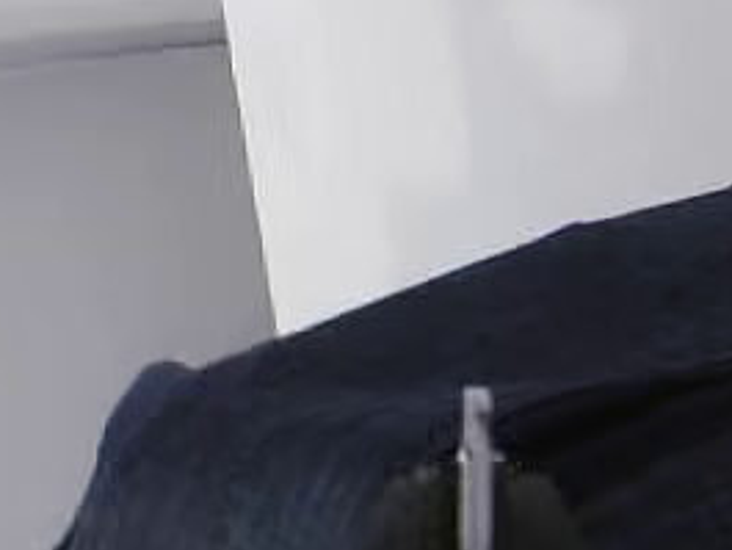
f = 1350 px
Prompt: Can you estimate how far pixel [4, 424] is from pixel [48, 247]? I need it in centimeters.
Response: 13.1

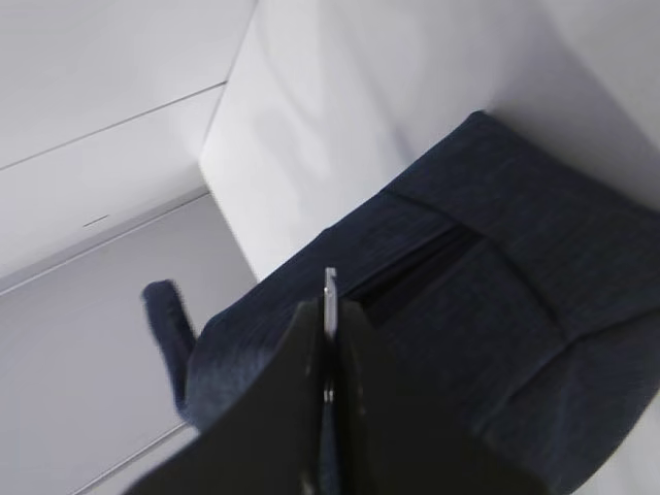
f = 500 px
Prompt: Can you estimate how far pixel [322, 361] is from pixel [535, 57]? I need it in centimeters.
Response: 18.5

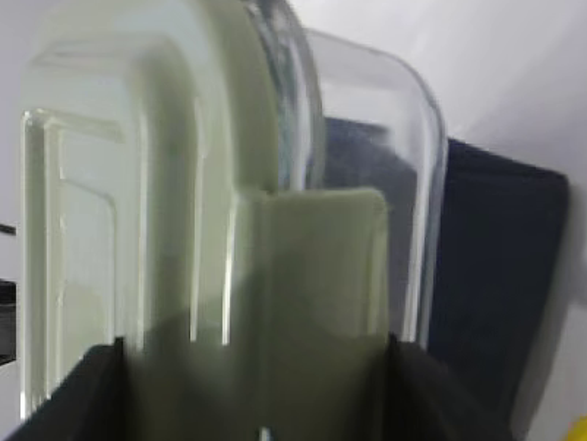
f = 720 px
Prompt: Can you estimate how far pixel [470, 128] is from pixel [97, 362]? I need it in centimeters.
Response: 38.5

